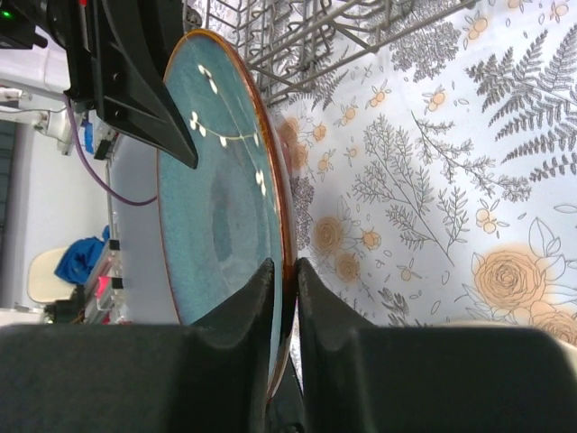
measured depth of the point at (377, 317): 31.4 centimetres.
the point at (322, 328) camera distance: 7.6 centimetres.
the point at (297, 414) depth from viewpoint: 37.4 centimetres.
distance from camera to the point at (444, 209): 27.9 centimetres.
